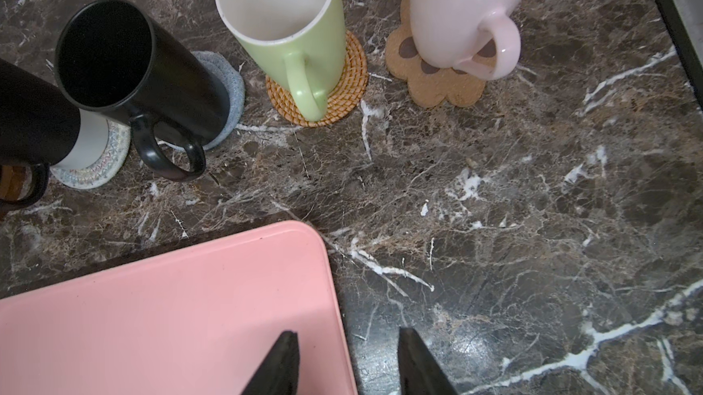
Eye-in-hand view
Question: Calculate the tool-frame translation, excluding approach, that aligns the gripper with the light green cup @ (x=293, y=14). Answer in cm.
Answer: You'd move 5.1 cm to the left and 11.2 cm up.

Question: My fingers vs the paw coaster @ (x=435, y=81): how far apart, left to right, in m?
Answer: Just about 0.082 m to the right.

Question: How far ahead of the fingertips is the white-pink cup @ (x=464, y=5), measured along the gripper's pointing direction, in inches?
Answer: Approximately 5.3 in.

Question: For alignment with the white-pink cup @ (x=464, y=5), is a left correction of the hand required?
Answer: no

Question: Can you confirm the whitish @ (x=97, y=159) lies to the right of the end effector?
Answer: no

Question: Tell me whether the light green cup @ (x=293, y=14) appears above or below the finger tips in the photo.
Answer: The light green cup @ (x=293, y=14) appears above the finger tips in the photo.

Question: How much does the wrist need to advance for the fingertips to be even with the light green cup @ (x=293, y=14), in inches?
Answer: About 8.5 in.

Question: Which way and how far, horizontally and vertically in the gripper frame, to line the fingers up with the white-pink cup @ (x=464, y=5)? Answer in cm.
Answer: The in-plane displacement from the gripper axis to the white-pink cup @ (x=464, y=5) amounts to 7.0 cm to the right and 10.9 cm up.

